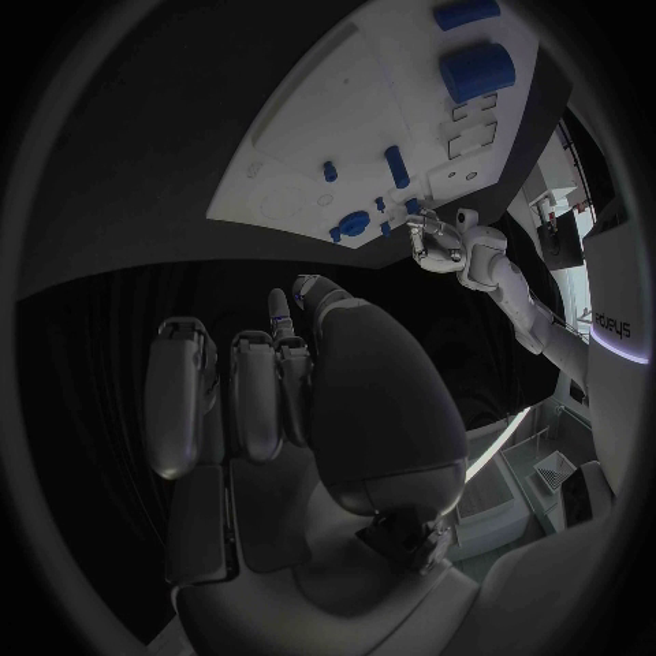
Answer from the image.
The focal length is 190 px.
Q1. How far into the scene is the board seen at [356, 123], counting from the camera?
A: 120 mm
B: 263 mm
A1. A

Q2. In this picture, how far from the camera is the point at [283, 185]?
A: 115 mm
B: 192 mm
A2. B

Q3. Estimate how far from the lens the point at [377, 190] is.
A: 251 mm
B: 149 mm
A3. A

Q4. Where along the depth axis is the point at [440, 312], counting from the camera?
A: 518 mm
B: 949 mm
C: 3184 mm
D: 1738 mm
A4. B

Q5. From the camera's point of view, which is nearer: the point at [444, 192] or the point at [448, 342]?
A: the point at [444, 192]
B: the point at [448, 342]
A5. A

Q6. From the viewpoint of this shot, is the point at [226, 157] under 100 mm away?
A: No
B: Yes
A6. A

